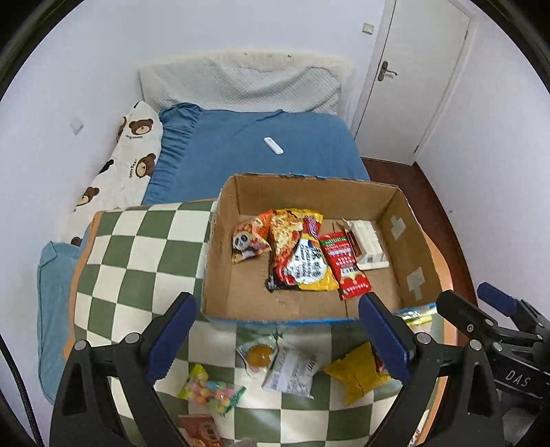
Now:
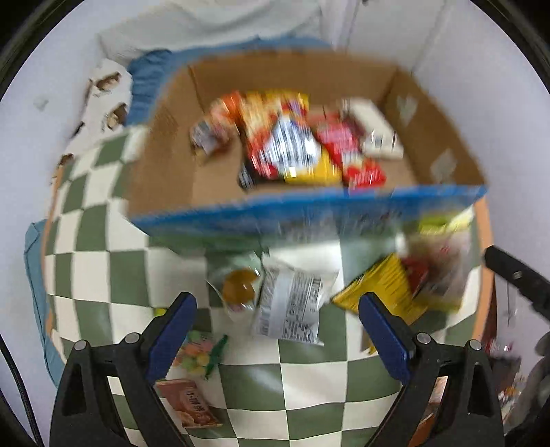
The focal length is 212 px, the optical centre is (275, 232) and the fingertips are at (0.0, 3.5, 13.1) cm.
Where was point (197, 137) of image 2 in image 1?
[239, 246]
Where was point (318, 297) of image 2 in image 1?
[313, 368]
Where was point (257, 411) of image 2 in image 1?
[258, 442]
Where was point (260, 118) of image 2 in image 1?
[286, 236]
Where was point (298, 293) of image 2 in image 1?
[300, 364]
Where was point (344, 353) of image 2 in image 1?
[328, 405]
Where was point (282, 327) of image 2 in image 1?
[287, 385]
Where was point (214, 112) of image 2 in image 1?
[253, 229]
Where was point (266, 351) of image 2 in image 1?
[272, 400]
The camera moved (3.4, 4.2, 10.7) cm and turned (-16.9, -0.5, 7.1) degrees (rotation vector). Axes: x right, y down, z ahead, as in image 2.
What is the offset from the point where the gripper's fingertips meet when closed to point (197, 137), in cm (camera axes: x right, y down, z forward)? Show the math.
Match in image 1: (239, 246)
Lens distortion: too large to triangulate
Estimated depth ~ 23.5 cm
Right of the camera ~ -9.8 cm
Down from the camera ~ -12.0 cm
Offset = (right, down, depth) - fingertips = (-9.8, -12.0, 23.5) - (0.0, 3.5, 13.1) = (-9.8, -15.5, 10.4) cm
Is that point where the fingertips would close? no
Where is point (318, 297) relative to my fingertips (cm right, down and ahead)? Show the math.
Match in image 1: (313, 368)
Lens distortion: too large to triangulate
Estimated depth ~ 20.4 cm
Right of the camera ~ 4.3 cm
Down from the camera ~ 6.6 cm
Offset = (right, down, depth) - fingertips = (4.3, 6.6, 20.4) - (0.0, 3.5, 13.1) = (4.3, 3.1, 7.3) cm
Is that point where the fingertips would close? no
